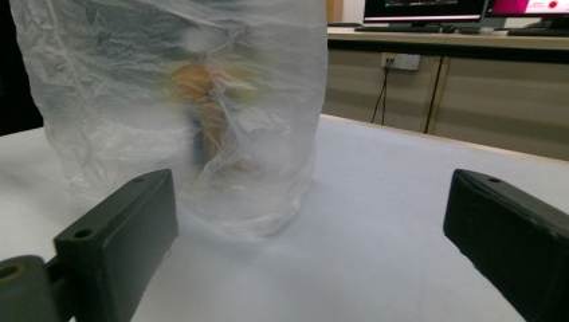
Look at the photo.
Prompt: What's the distance to the bag located at x=181, y=114 from the camera position?
Response: around 24.5 cm

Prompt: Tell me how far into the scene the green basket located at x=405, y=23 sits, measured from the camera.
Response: No green basket in view, so I can't say.

Prompt: What depth would a depth sensor at the camera report for pixel x=145, y=106?
Response: around 24.8 cm

